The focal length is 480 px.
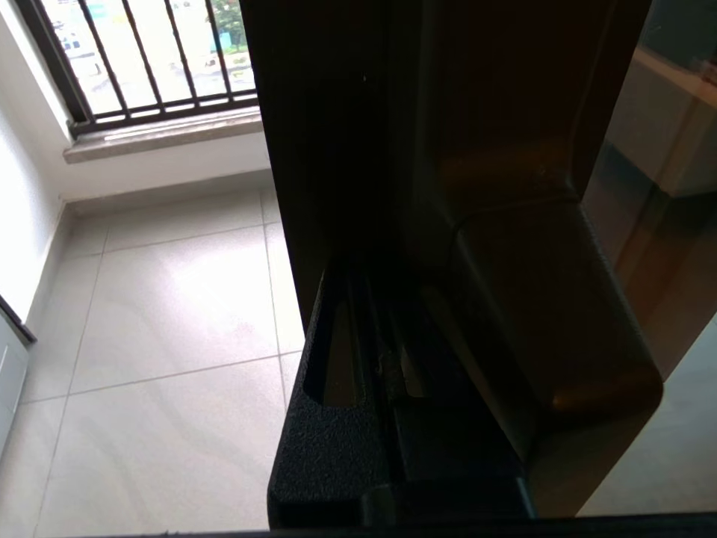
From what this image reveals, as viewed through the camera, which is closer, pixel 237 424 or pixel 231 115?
pixel 237 424

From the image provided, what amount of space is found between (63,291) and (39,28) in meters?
0.93

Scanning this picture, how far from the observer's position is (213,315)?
5.235 ft

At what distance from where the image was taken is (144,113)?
197.3 centimetres

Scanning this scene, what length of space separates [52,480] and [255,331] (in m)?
0.68

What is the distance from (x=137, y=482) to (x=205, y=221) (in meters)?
1.07

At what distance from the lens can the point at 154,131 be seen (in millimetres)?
1922

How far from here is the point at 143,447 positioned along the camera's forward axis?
124.8 centimetres

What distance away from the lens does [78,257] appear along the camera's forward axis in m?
1.79

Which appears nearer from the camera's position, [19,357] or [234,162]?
[19,357]

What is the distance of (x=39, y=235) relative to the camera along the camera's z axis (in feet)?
5.46

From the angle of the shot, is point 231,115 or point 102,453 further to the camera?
point 231,115

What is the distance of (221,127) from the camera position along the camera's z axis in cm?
195.6

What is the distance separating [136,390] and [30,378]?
0.35 meters

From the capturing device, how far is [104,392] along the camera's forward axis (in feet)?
4.49

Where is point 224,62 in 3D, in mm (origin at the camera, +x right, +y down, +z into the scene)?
(-561, -855, 1949)

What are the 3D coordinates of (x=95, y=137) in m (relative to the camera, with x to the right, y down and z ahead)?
(-1.090, -0.541, 1.902)

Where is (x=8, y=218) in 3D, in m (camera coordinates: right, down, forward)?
(-1.138, -0.164, 1.472)

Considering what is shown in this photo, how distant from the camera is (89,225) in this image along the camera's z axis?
6.306 ft

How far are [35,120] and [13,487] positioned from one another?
127.0 cm

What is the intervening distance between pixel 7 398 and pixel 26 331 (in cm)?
25.1
